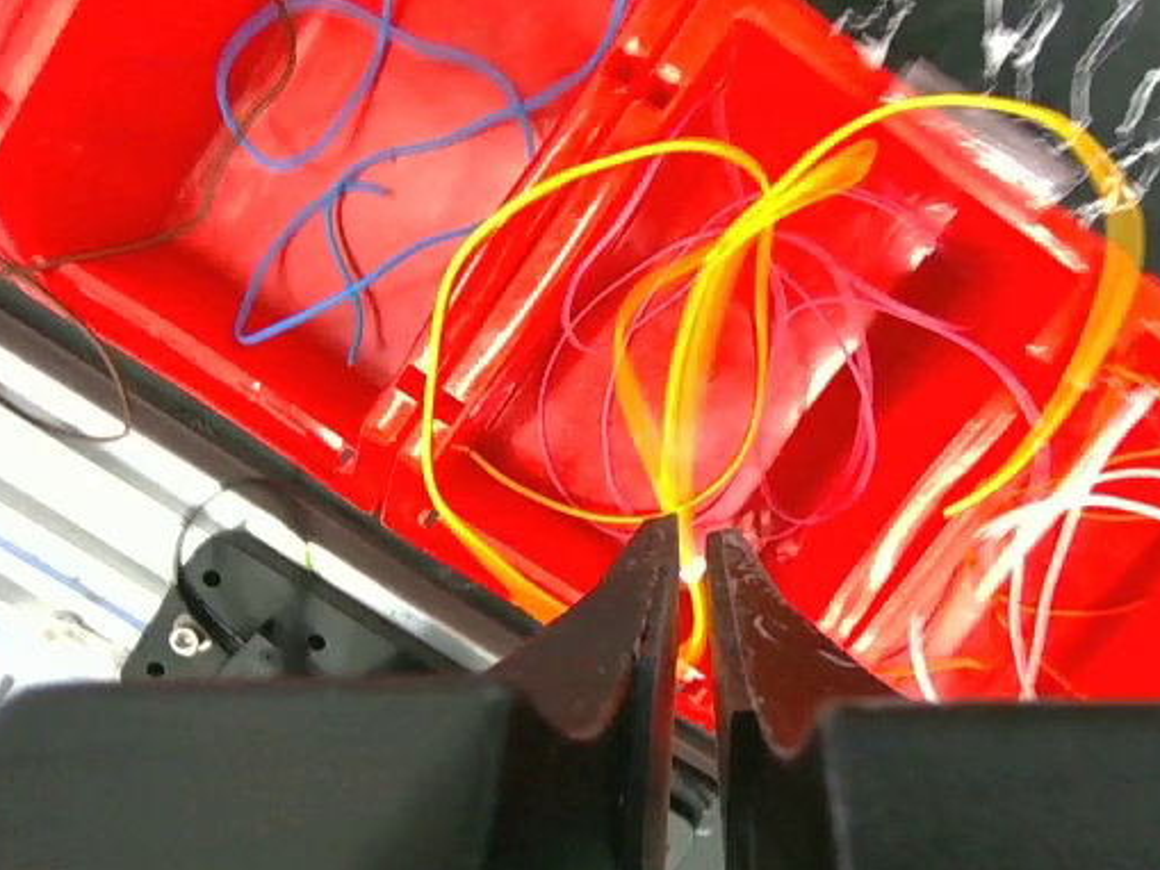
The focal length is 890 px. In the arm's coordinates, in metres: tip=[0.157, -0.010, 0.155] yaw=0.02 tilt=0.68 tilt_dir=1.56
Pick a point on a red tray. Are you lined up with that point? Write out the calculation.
Red tray: pixel (105, 14)
Going straight down, the gripper lands at: (694, 408)
Gap right in the image ≈ -0.137 m
Gap up in the image ≈ 0.102 m
Image right, in the arm's axes = (cos(yaw), sin(yaw)) = (cos(0.02), sin(0.02)) = (1.000, 0.020)
Image up, in the arm's axes = (-sin(yaw), cos(yaw)) = (-0.020, 1.000)
Move = gap right × image right + gap up × image up = -0.137 × (1.000, 0.020) + 0.102 × (-0.020, 1.000) = (-0.139, 0.099) m
New position = tip + move = (0.157, -0.010) + (-0.139, 0.099) = (0.018, 0.089) m
Length of the move = √((-0.139)² + 0.099²) = 0.171 m
Lined up (within 0.02 m)? 0.171 ≥ 0.02, so no
